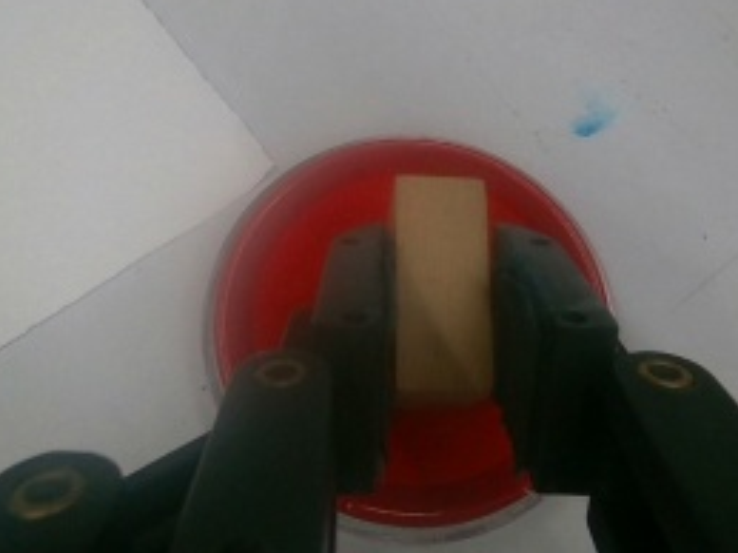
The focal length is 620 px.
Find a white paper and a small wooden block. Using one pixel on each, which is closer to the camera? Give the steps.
White paper: at (7, 112), depth ≈ 14.3 cm
Small wooden block: at (443, 263), depth ≈ 9.7 cm
Compare the depths: 9.7 < 14.3
Closer: small wooden block
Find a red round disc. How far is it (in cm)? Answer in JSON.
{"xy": [451, 480], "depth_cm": 10.9}
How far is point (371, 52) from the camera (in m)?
0.156
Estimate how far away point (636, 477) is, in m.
0.063
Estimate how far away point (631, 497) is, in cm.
6.5
